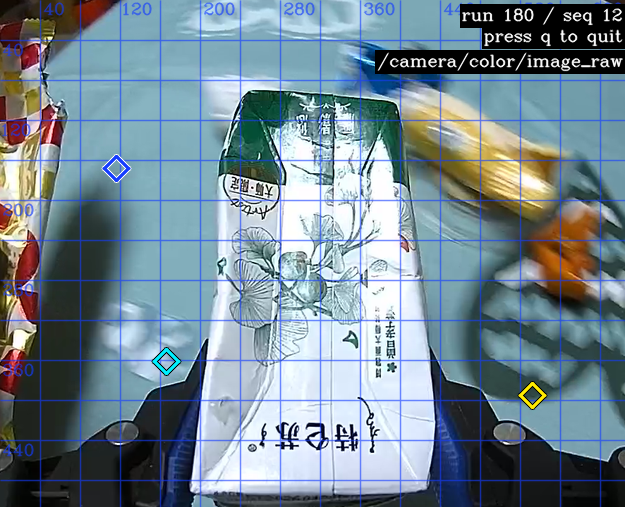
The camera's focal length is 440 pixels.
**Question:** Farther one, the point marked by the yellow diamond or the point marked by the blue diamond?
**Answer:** point marked by the blue diamond

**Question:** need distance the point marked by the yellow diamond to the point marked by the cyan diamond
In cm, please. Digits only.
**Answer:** 15.9

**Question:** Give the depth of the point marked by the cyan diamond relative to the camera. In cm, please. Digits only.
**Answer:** 18.0

